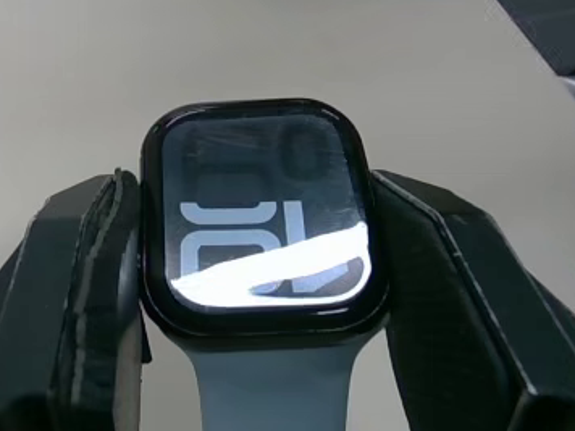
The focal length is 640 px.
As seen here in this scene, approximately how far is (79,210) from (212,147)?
0.081ft

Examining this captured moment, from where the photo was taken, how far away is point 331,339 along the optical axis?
8.4 cm

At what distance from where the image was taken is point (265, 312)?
81 mm

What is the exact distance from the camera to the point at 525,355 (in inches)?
2.53

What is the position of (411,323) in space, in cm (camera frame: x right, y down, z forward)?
(1.5, 1.4, 8.6)

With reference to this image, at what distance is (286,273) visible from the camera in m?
0.09

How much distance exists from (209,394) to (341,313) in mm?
21

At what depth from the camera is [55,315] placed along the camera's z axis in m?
0.06

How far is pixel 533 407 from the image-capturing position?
63 mm

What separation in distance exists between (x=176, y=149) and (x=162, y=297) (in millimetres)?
25

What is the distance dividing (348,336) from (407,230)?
0.051 ft

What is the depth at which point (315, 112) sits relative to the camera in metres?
0.10

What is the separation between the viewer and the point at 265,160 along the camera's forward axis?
0.10 metres

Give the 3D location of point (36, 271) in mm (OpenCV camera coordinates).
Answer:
(-27, 6, 66)

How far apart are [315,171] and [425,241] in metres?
0.02

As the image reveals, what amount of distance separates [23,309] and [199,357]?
0.094 ft

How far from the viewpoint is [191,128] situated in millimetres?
99

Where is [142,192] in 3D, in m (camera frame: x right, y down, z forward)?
(-0.022, -0.003, 0.094)
